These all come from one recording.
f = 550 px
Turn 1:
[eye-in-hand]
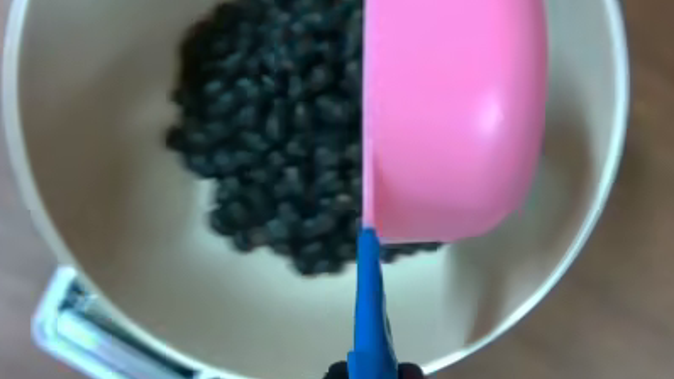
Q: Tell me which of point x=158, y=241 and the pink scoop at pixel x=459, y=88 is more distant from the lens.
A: I think point x=158, y=241.
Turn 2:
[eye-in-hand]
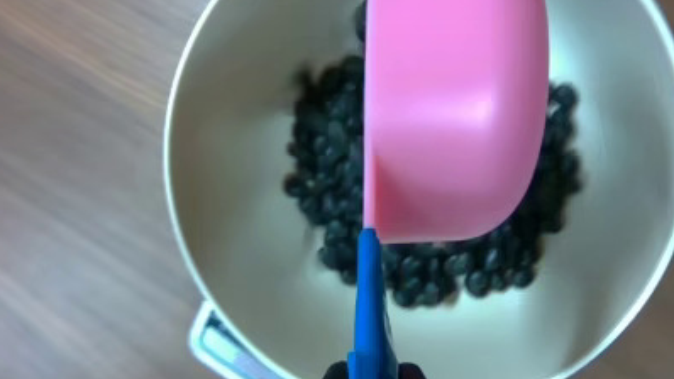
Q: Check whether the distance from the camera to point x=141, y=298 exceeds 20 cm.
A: yes
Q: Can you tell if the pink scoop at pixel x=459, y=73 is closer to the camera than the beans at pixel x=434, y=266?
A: yes
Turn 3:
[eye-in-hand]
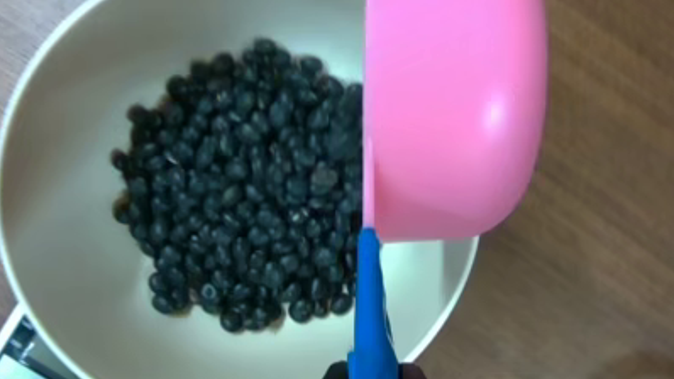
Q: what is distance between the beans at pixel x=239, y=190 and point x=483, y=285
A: My estimate is 14.6 cm.
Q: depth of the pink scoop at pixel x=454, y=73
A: Around 11.1 cm.
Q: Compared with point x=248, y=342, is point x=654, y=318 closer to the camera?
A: no
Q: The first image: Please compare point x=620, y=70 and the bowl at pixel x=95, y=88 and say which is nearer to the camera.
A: Point x=620, y=70, I think.
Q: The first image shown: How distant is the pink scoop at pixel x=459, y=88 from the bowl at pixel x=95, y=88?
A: Roughly 12.6 cm.
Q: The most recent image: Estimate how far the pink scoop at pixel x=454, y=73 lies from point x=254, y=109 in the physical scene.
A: About 14.5 cm.
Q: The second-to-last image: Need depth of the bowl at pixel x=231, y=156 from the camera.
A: It's about 22.0 cm away.
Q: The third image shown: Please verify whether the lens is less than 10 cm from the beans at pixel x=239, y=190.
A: no
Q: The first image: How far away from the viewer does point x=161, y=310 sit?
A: I'd say 16.4 cm.
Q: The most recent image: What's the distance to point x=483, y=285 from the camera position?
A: Its depth is about 29.7 cm.
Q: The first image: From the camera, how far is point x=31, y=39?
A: Point x=31, y=39 sits about 15.8 cm away.
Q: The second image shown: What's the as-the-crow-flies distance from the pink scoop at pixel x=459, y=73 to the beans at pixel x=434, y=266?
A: Somewhere around 12.3 cm.
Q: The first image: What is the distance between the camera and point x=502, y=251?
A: Roughly 17.2 cm from the viewpoint.
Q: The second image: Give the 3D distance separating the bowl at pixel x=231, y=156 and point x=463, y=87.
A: I'd say 12.9 cm.
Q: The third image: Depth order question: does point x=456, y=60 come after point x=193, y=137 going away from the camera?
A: no
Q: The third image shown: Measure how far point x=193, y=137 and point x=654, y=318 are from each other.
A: About 26.6 cm, straight-line.
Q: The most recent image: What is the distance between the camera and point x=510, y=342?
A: 29.6 cm.
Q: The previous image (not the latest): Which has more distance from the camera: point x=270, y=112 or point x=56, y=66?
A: I think point x=56, y=66.
